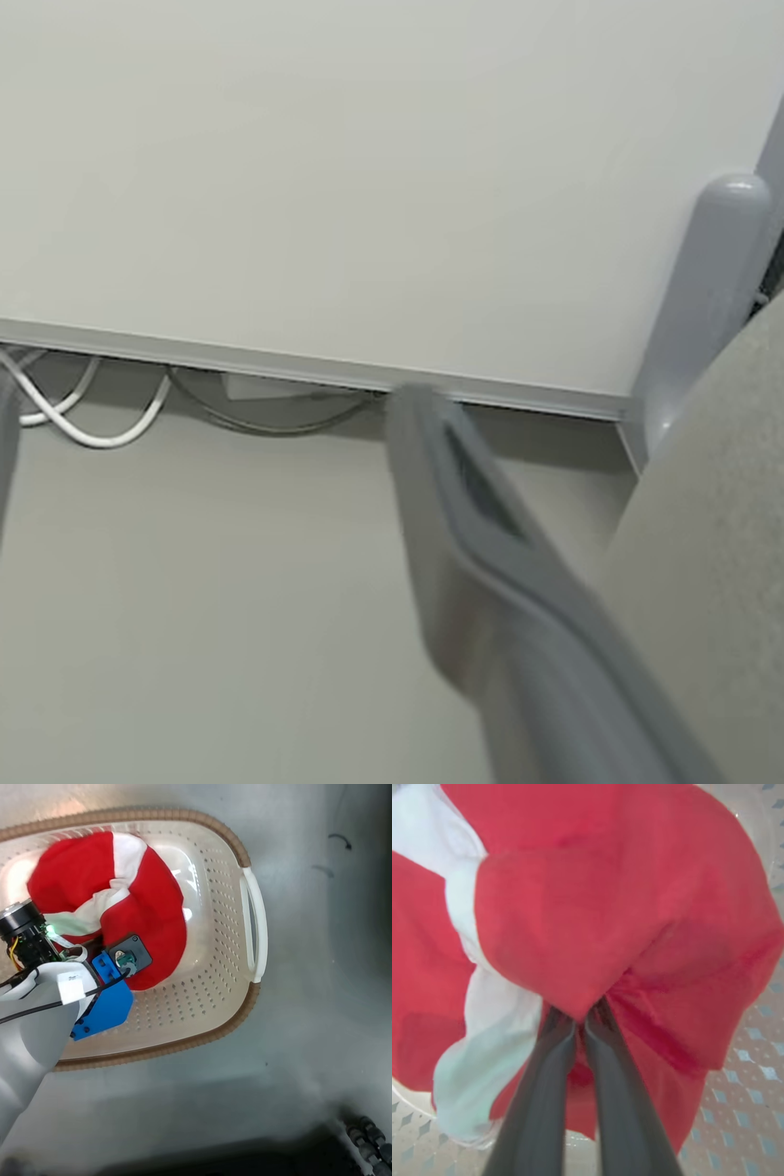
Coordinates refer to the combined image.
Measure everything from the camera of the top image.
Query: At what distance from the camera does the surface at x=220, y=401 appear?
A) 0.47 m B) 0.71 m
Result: B) 0.71 m
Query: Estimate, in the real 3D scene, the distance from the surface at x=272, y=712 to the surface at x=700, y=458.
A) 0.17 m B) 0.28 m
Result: B) 0.28 m
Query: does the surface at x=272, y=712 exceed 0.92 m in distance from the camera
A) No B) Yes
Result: A) No
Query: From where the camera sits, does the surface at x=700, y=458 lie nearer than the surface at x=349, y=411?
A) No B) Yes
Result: B) Yes
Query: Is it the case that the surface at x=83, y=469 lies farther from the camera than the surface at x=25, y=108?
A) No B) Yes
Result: B) Yes
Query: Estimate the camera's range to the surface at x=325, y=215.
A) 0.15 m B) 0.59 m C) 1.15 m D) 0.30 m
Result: B) 0.59 m
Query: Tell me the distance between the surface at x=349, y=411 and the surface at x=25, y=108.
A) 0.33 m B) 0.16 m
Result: A) 0.33 m
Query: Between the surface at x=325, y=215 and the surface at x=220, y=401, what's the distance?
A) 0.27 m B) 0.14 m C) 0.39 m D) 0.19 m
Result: D) 0.19 m
